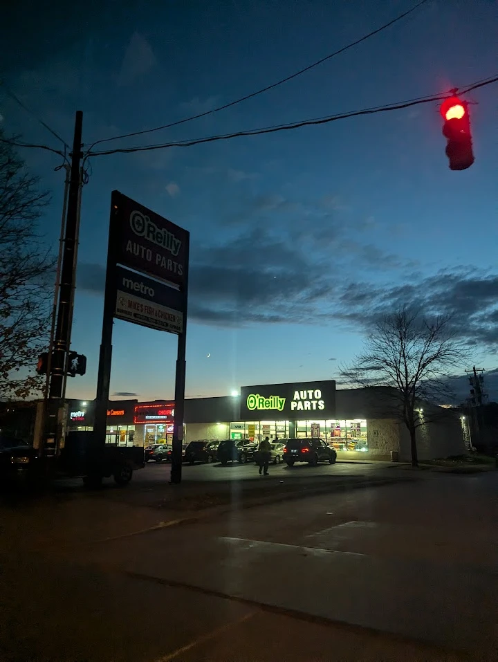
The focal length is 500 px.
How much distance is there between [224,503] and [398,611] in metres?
8.54

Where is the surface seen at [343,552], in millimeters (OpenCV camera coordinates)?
(1446, 3390, 7699)

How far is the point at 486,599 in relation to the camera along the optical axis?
5.50 metres

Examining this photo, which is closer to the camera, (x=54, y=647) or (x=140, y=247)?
(x=54, y=647)

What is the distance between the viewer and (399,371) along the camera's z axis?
109 feet

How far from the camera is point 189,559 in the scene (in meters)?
7.35

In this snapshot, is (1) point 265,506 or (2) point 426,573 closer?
(2) point 426,573

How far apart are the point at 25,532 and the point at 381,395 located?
30021 mm

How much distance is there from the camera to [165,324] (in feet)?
61.5

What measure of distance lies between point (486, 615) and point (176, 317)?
15.4m

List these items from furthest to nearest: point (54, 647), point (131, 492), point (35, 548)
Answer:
point (131, 492), point (35, 548), point (54, 647)

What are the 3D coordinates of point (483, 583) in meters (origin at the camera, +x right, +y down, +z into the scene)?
(2.85, 3.07, 6.11)

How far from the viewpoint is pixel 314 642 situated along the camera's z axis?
441 cm

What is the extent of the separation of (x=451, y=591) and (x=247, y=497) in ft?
29.6

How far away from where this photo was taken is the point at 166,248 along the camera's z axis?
19.1 metres

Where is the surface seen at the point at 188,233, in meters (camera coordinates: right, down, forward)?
(-2.44, -3.93, 20.25)

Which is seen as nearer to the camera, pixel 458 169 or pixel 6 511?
pixel 458 169

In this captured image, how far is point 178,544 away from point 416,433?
32.7 metres

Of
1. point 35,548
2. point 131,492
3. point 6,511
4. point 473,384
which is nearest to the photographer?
point 35,548

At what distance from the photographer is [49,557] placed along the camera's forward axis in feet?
24.7

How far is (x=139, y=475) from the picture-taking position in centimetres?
2433

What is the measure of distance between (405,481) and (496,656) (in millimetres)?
17229

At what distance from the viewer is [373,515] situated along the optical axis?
37.3ft
